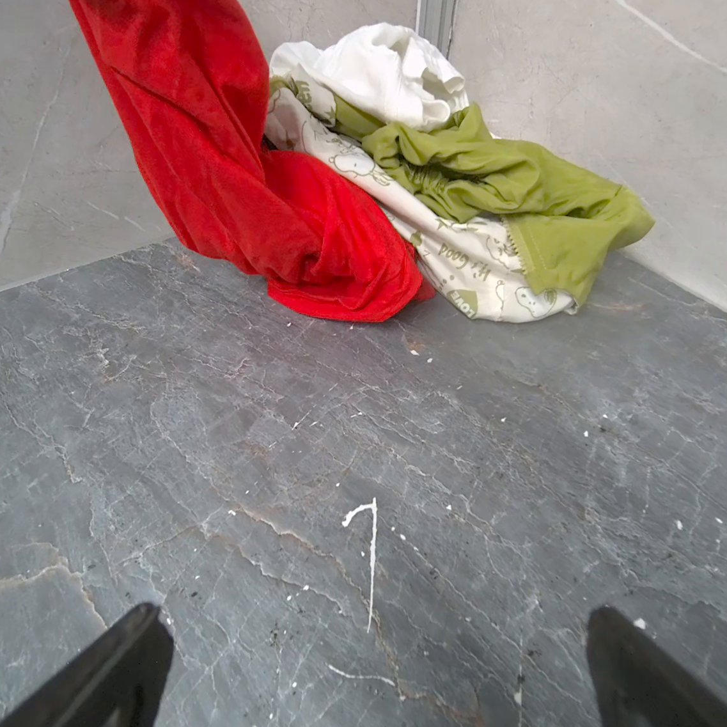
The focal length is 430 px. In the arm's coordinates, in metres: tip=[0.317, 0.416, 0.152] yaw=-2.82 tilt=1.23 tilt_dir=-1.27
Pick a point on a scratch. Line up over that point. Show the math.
Scratch: at (371, 504)
Spot straight below the gripper: (356, 723)
Error right in the picture ≈ 0.006 m
Error up in the picture ≈ 0.100 m
Picture right, in the arm's axes = (cos(yaw), sin(yaw)) = (cos(-2.82), sin(-2.82)) = (-0.949, -0.316)
Picture up, in the arm's axes = (-sin(yaw), cos(yaw)) = (0.316, -0.949)
Move = error right × picture right + error up × picture up = 0.006 × (-0.949, -0.316) + 0.100 × (0.316, -0.949) = (0.026, -0.097) m
Target = tip + move = (0.317, 0.416) + (0.026, -0.097) = (0.343, 0.319) m
Length of the move = √(0.026² + (-0.097)²) = 0.100 m
Lined up already (within 0.02 m)? 0.100 ≥ 0.02, so no
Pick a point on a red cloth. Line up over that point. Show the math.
Red cloth: at (256, 206)
Spot straight below the gripper: (356, 723)
Error right in the picture ≈ -0.073 m
Error up in the picture ≈ 0.239 m
Picture right, in the arm's axes = (cos(yaw), sin(yaw)) = (cos(-2.82), sin(-2.82)) = (-0.949, -0.316)
Picture up, in the arm's axes = (-sin(yaw), cos(yaw)) = (0.316, -0.949)
Move = error right × picture right + error up × picture up = -0.073 × (-0.949, -0.316) + 0.239 × (0.316, -0.949) = (0.145, -0.204) m
Target = tip + move = (0.317, 0.416) + (0.145, -0.204) = (0.462, 0.212) m
Length of the move = √(0.145² + (-0.204)²) = 0.250 m
Lined up already (within 0.02 m)? 0.250 ≥ 0.02, so no
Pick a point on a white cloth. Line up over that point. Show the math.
White cloth: at (384, 68)
Spot straight below the gripper: (356, 723)
Error right in the picture ≈ 0.009 m
Error up in the picture ≈ 0.348 m
Picture right, in the arm's axes = (cos(yaw), sin(yaw)) = (cos(-2.82), sin(-2.82)) = (-0.949, -0.316)
Picture up, in the arm's axes = (-sin(yaw), cos(yaw)) = (0.316, -0.949)
Move = error right × picture right + error up × picture up = 0.009 × (-0.949, -0.316) + 0.348 × (0.316, -0.949) = (0.101, -0.333) m
Target = tip + move = (0.317, 0.416) + (0.101, -0.333) = (0.418, 0.083) m
Length of the move = √(0.101² + (-0.333)²) = 0.348 m
Lined up already (within 0.02 m)? 0.348 ≥ 0.02, so no
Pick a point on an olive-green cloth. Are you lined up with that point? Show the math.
Olive-green cloth: at (452, 185)
Spot straight below the gripper: (356, 723)
Error right in the picture ≈ 0.060 m
Error up in the picture ≈ 0.278 m
Picture right, in the arm's axes = (cos(yaw), sin(yaw)) = (cos(-2.82), sin(-2.82)) = (-0.949, -0.316)
Picture up, in the arm's axes = (-sin(yaw), cos(yaw)) = (0.316, -0.949)
Move = error right × picture right + error up × picture up = 0.060 × (-0.949, -0.316) + 0.278 × (0.316, -0.949) = (0.031, -0.283) m
Target = tip + move = (0.317, 0.416) + (0.031, -0.283) = (0.348, 0.133) m
Length of the move = √(0.031² + (-0.283)²) = 0.285 m
Lined up (within 0.02 m)? 0.285 ≥ 0.02, so no
